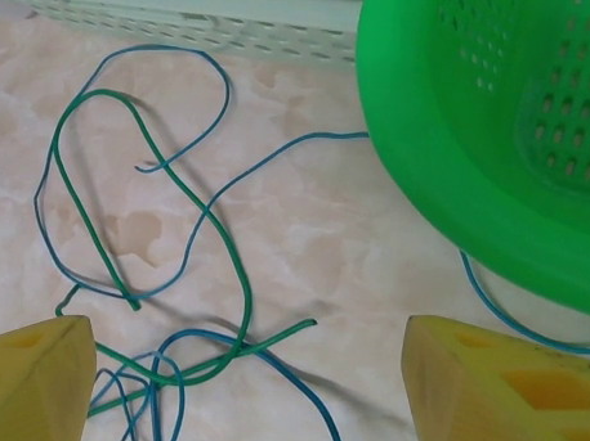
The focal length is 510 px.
[request] Is the bright green basket at column 508, row 35's pixel x-coordinate greater than half the image width?
[reply] yes
[request] Sorting detections by x descending, would the bright green basket at column 508, row 35 come after or before an object sitting exactly at the image centre?
[reply] before
